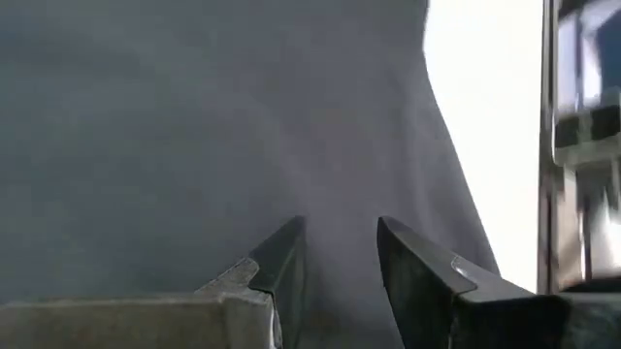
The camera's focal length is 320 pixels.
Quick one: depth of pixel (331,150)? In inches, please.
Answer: I'd estimate 7 inches.
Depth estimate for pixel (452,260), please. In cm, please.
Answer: Maybe 7 centimeters.
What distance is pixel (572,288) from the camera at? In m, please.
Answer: Roughly 0.23 meters from the viewpoint.
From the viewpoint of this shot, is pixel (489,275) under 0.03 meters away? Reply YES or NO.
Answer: NO
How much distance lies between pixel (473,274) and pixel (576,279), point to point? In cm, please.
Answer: Somewhere around 25 centimeters.
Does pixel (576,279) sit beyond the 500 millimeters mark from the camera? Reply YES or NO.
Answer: NO
